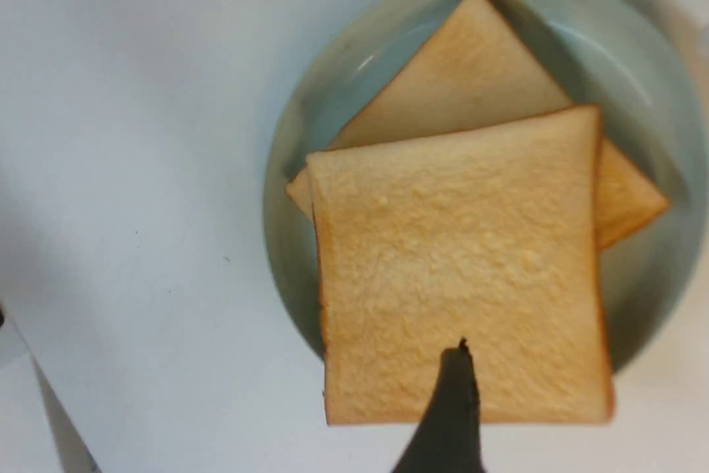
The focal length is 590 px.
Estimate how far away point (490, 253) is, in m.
0.241
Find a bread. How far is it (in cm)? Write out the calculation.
Position in the image: (455, 212)
Edges: (320, 277), (596, 264)
Size in pixels = √((596 − 320)² + (277 − 264)²) = 276 px
True size ≈ 11.6 cm
Distance = focal length × true size ÷ size in pixels = 590 × 11.6 ÷ 276 = 24.8 cm
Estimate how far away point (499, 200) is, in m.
0.237
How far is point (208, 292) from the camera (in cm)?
33.1
